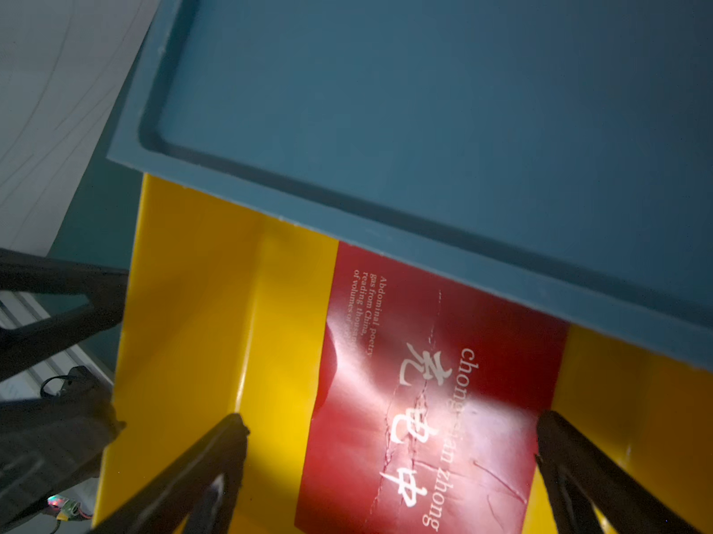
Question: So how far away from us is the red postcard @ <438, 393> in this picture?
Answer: 13.2 cm

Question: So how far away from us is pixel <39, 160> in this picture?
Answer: 47.0 cm

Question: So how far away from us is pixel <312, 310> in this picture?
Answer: 16.1 cm

